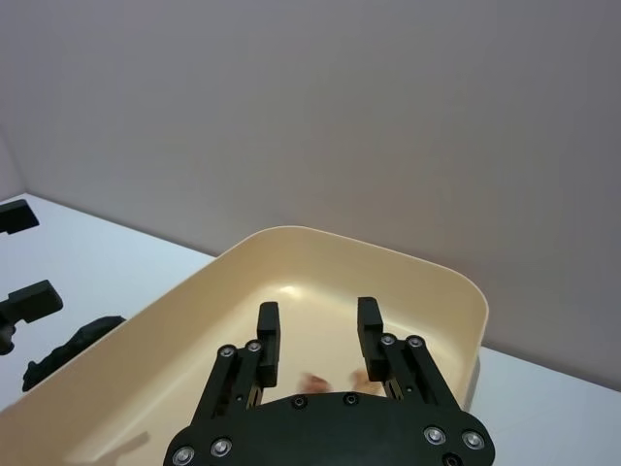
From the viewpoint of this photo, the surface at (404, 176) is 33 centimetres away.
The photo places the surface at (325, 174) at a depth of 37 centimetres.
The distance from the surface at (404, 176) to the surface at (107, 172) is 46 centimetres.
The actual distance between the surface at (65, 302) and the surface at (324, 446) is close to 49 centimetres.
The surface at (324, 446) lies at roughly 10 centimetres from the camera.
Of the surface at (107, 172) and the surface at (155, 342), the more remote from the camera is the surface at (107, 172).
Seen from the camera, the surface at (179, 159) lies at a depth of 47 centimetres.
